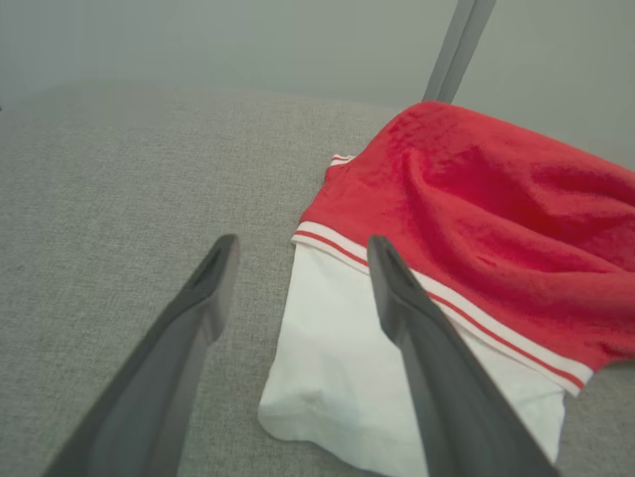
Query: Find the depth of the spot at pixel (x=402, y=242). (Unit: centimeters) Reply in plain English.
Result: Roughly 20.5 cm.
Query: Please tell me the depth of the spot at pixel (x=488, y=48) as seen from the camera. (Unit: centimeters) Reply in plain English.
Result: Estimated at 64.4 cm.
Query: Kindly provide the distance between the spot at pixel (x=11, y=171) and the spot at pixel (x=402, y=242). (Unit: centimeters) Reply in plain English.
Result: About 28.1 cm, straight-line.
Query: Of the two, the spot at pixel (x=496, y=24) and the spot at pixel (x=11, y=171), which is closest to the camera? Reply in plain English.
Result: Going with the spot at pixel (x=11, y=171).
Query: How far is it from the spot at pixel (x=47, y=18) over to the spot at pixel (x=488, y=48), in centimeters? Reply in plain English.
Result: About 86.5 cm.
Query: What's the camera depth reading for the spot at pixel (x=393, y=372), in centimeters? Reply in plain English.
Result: Around 15.7 cm.
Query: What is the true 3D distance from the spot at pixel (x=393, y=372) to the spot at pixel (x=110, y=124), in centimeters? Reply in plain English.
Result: approx 29.5 cm
